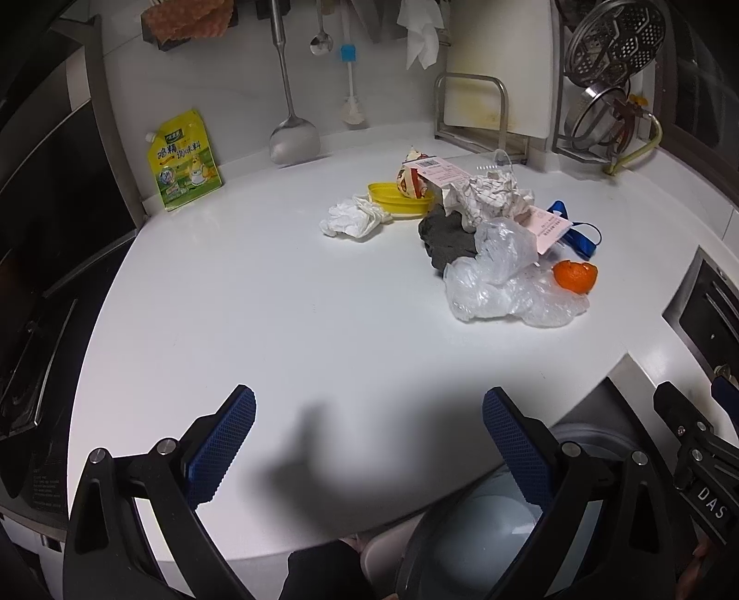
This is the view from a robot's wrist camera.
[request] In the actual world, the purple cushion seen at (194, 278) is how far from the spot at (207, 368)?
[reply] No purple cushion in view
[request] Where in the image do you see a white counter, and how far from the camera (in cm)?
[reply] (276, 323), 20.4 cm
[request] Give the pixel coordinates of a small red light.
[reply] Small red light not found
